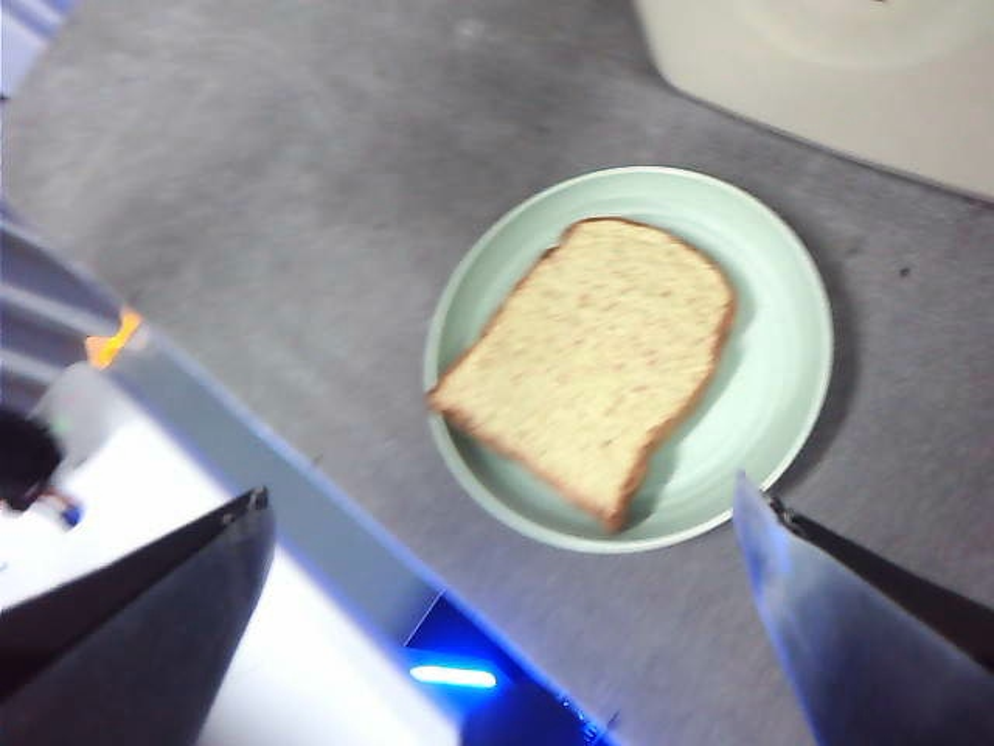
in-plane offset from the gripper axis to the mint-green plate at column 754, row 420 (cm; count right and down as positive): (+11.4, +6.7)
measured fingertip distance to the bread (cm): 21.5
